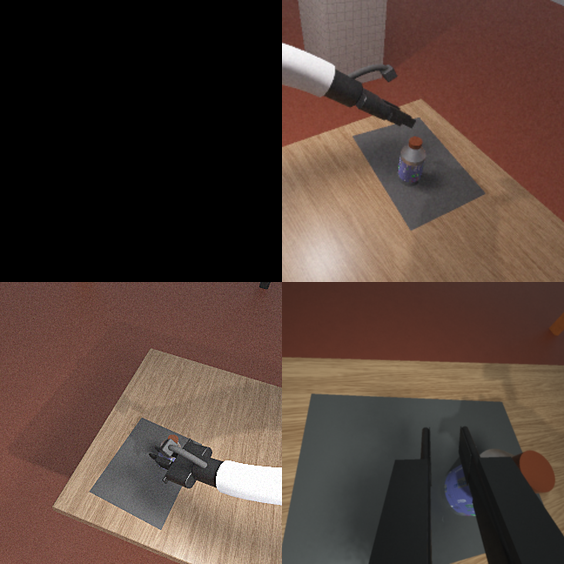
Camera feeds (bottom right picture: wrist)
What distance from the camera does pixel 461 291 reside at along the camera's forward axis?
2034 mm

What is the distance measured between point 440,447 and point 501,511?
0.648 feet

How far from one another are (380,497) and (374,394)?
0.149 metres

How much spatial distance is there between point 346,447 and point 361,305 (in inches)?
63.78

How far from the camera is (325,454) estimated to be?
20.9 centimetres

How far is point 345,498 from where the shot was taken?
192 mm

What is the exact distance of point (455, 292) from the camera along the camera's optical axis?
77.88 inches

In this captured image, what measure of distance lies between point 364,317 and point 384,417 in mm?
1446

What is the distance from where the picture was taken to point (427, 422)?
265 mm

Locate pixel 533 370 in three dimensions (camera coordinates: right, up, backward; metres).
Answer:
(0.281, 0.133, -0.413)

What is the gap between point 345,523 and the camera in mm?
182

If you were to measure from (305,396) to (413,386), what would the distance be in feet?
0.515

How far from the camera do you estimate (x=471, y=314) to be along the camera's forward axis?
6.008ft

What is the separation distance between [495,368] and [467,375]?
3.45 inches

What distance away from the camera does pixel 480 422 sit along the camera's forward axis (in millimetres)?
292

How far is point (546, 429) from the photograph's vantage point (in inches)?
12.84

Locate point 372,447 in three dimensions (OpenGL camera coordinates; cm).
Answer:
(-6.6, -3.3, -22.6)

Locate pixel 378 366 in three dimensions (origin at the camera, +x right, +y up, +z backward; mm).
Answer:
(-76, 97, -293)
